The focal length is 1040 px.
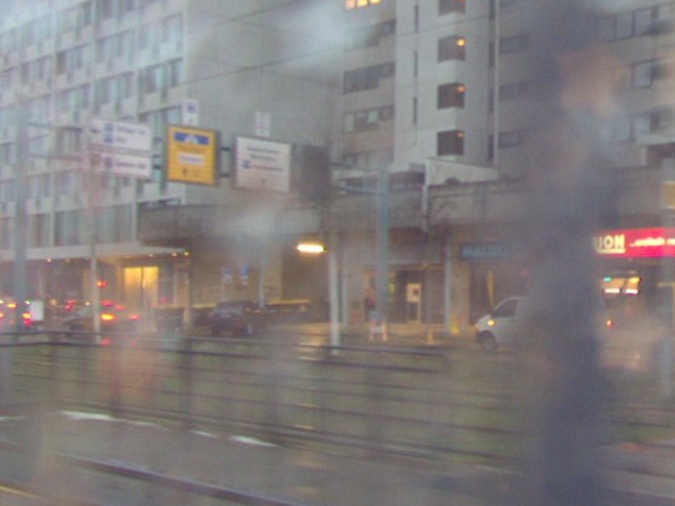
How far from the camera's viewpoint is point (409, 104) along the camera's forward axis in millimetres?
64059

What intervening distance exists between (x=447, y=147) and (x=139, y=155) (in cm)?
2885

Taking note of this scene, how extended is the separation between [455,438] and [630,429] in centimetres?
215

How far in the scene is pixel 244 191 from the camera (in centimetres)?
3855

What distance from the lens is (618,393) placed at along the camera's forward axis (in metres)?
16.1

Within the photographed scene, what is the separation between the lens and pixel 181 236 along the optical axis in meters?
36.4

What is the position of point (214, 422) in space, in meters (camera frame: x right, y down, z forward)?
(-1.43, 1.97, 12.80)

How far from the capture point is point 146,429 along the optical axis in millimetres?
11453

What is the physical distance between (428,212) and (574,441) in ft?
122

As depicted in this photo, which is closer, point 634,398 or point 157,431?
point 157,431

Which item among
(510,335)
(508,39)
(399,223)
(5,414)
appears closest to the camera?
(508,39)

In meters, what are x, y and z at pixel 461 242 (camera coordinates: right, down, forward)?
(5.90, -0.49, 48.68)

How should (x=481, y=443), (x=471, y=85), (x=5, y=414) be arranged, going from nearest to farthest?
(x=481, y=443)
(x=5, y=414)
(x=471, y=85)

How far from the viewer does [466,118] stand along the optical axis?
6163 centimetres

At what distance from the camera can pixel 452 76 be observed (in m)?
61.4

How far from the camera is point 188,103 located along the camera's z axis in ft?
122

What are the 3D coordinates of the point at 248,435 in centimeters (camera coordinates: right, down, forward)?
(-86, 178, 1064)

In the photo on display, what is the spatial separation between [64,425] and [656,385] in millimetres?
10095

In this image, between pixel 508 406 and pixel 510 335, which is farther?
pixel 510 335

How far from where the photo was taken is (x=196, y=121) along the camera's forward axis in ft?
123

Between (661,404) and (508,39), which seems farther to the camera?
(661,404)

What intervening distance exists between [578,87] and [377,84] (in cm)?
1683

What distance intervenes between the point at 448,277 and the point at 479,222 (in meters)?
4.30
